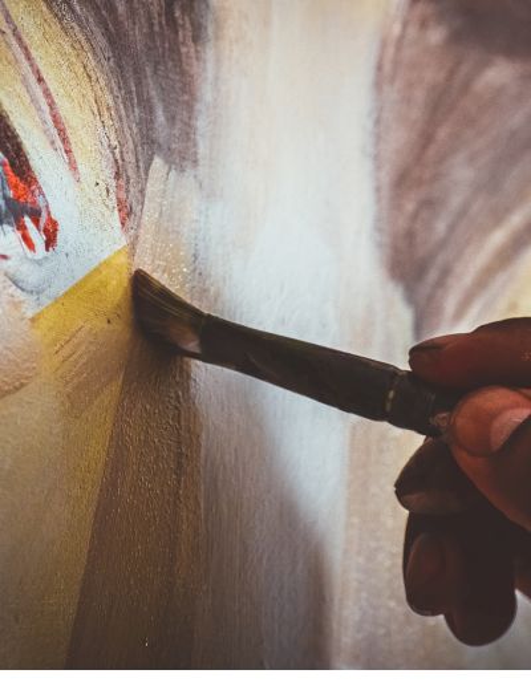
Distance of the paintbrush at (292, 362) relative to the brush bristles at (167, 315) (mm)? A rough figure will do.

roughly 32 mm

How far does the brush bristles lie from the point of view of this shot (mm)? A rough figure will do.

roughly 276 mm

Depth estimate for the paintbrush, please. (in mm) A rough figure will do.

roughly 271 mm

